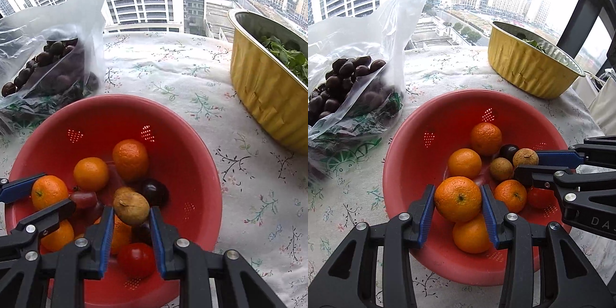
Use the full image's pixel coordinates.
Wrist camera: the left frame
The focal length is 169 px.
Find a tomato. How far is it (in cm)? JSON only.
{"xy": [136, 260], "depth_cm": 11.6}
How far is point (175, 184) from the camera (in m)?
0.148
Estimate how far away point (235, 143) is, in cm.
16.7
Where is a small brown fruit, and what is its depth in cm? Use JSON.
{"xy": [131, 204], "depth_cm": 11.5}
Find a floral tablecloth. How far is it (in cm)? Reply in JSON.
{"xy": [267, 198], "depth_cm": 14.0}
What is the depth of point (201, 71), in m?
0.207
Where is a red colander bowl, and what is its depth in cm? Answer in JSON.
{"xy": [196, 170], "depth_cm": 11.9}
